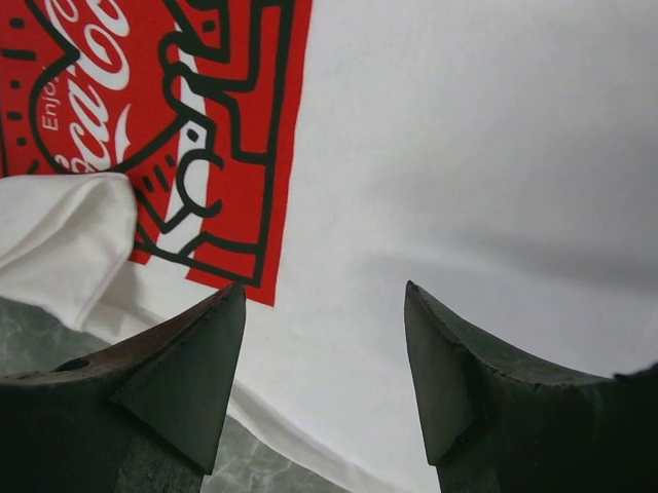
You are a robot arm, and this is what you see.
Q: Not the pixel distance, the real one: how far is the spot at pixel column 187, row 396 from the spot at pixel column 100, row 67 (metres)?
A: around 0.254 m
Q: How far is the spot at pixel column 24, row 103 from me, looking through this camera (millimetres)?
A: around 289 mm
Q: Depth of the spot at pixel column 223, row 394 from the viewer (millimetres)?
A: around 122 mm
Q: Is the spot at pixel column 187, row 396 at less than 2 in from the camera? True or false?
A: false
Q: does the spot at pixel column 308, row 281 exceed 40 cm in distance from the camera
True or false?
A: false
